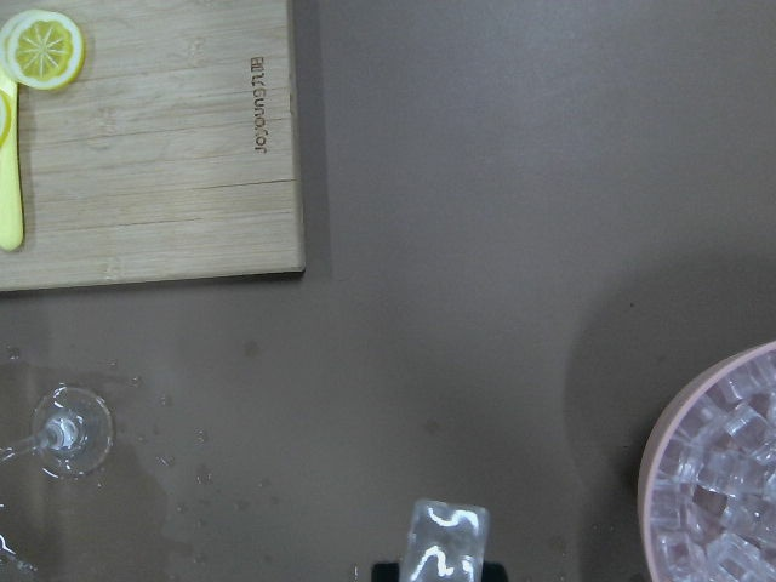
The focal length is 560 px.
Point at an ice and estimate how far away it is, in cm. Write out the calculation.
Position in the image: (449, 534)
Endpoints: (409, 540), (483, 550)
Apparent size = √((483 − 409)² + (550 − 540)²) = 75 px
True size ≈ 2.2 cm
Distance = focal length × true size ÷ apparent size = 560 × 2.2 ÷ 75 = 16.4 cm
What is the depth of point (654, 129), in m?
0.38
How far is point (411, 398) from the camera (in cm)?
40.0
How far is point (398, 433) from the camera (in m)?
0.40
